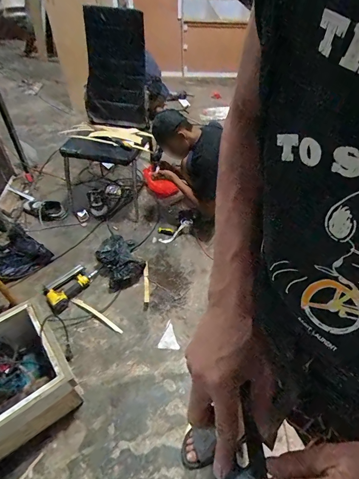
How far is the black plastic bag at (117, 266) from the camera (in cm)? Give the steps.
Opposite edges: (107, 238), (132, 285)
True size ≈ 28.5 cm
Apparent size = √((132 − 107)² + (285 − 238)²) = 53 px
Focal length ≈ 300 px
Distance from the camera = focal length × true size / apparent size = 300 × 28.5 / 53 = 161.3 cm
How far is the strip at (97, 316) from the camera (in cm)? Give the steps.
Opposite edges: (72, 299), (122, 332)
True size ≈ 28.5 cm
Apparent size = √((122 − 72)² + (332 − 299)²) = 60 px
Distance from the camera = focal length × true size / apparent size = 300 × 28.5 / 60 = 142.5 cm
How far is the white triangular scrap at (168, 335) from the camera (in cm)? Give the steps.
Opposite edges: (169, 320), (169, 350)
True size ≈ 13.5 cm
Apparent size = 350 − 320 = 30 px
Distance from the camera = focal length × true size / apparent size = 300 × 13.5 / 30 = 135.0 cm
